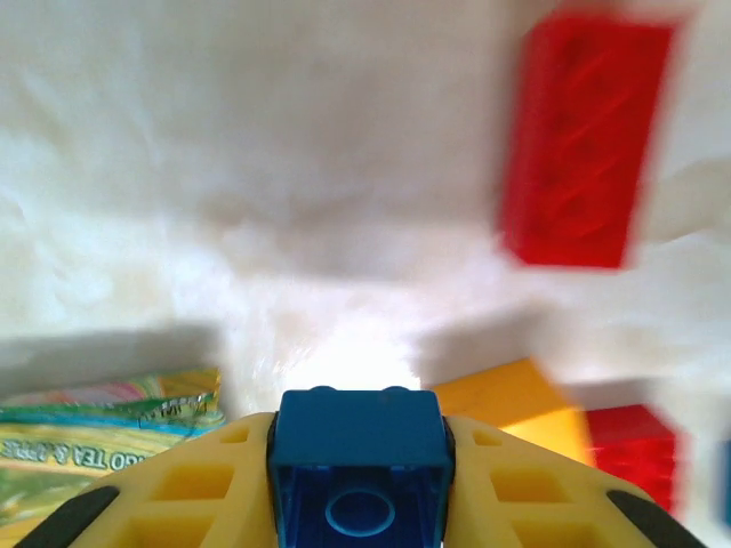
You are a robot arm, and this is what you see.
what's the real distance the surface at column 677, row 442 to the surface at column 256, row 37
Answer:
0.18m
Which is closest to the camera between the surface at column 256, row 37 and the surface at column 424, row 466?
Answer:
The surface at column 424, row 466
Quick one: depth of the surface at column 79, row 113?
Answer:
0.13m
How far away does the surface at column 67, row 282 sit from the point where this was shot?
Answer:
0.15m
how far away is the surface at column 343, row 30 from the camera in this shot
Answer:
0.13m
How much distance lies between the surface at column 67, row 282 and the surface at column 343, row 30, point to point?
Answer:
0.12m
Say whether the surface at column 677, row 442 is located less than 0.1m from the camera that shot this. True or false?
Answer:
False
